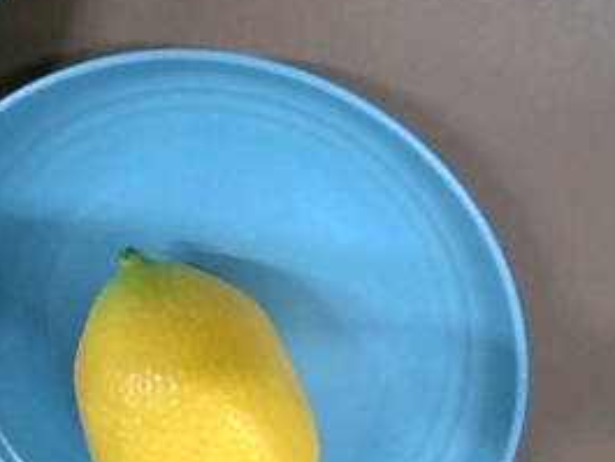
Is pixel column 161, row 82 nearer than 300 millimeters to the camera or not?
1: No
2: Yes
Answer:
2: Yes
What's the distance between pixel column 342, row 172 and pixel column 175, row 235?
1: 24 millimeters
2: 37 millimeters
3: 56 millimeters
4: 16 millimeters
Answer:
3: 56 millimeters
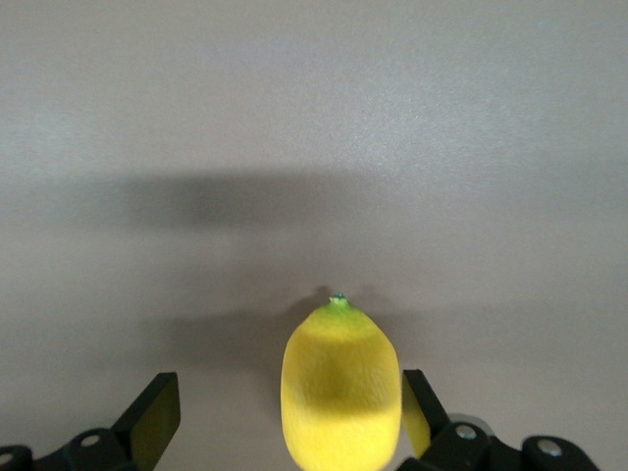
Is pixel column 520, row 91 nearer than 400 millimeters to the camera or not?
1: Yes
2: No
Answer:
1: Yes
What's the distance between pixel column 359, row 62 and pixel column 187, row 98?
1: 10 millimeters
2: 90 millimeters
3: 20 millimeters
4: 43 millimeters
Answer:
2: 90 millimeters
